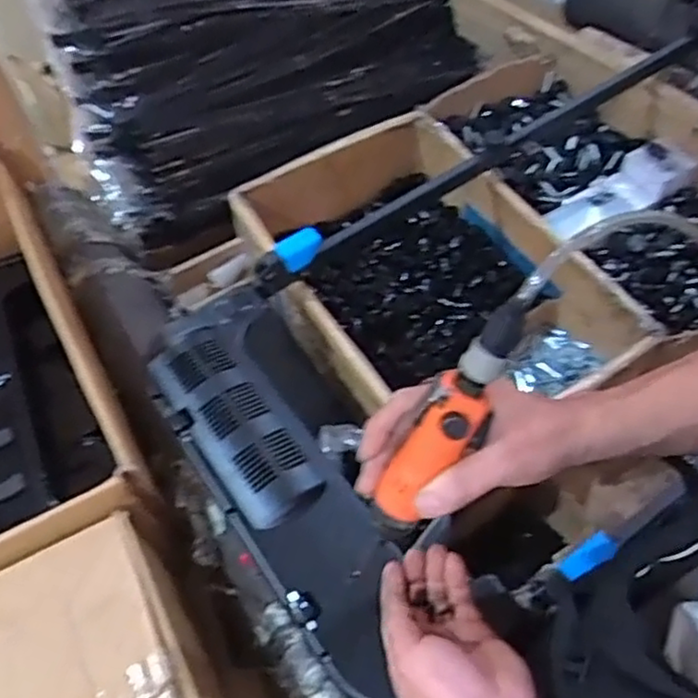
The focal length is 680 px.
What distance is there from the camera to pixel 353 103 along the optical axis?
184.5cm

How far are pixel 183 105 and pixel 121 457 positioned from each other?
1220 millimetres

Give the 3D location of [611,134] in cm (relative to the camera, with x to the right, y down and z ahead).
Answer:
(43.6, -35.6, 113.5)

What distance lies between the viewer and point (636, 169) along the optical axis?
1.080 m

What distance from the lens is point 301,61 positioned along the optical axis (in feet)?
5.518

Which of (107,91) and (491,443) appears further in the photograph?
(107,91)

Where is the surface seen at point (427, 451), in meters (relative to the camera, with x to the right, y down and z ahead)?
(0.054, 0.070, 0.467)

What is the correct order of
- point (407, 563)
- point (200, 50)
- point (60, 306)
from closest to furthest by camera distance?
point (407, 563) → point (60, 306) → point (200, 50)

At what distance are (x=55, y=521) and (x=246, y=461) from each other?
0.183 metres

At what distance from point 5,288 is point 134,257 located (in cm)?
20.1

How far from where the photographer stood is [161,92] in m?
1.599

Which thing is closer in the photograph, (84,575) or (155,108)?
(84,575)

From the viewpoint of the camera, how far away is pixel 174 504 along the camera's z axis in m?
0.716

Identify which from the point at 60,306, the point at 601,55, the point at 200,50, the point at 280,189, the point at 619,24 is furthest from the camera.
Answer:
the point at 200,50

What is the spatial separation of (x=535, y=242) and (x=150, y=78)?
1038mm

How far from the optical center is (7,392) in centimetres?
84.5

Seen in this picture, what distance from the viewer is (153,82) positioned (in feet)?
5.187

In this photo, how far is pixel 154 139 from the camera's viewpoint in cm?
166.5

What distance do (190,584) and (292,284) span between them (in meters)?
0.373

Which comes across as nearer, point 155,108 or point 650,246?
point 650,246

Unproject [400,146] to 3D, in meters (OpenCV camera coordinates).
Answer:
(0.079, -0.314, 1.058)

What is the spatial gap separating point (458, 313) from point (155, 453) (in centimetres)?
48.9

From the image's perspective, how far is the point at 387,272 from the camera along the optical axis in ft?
3.520
